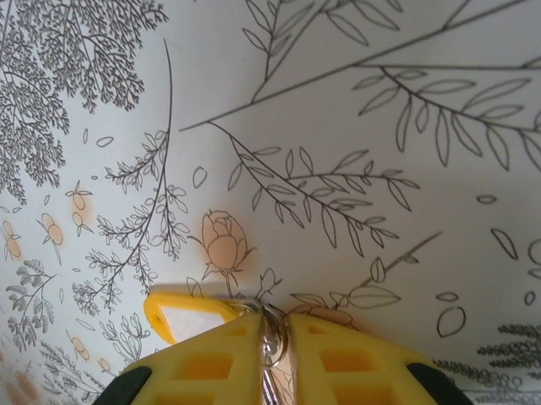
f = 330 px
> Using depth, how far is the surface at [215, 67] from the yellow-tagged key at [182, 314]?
8.2 centimeters
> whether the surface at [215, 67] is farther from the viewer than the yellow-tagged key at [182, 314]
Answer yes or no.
No
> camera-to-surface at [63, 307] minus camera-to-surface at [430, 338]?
8.9 centimeters
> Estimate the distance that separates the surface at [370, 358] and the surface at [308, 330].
1.6 centimeters
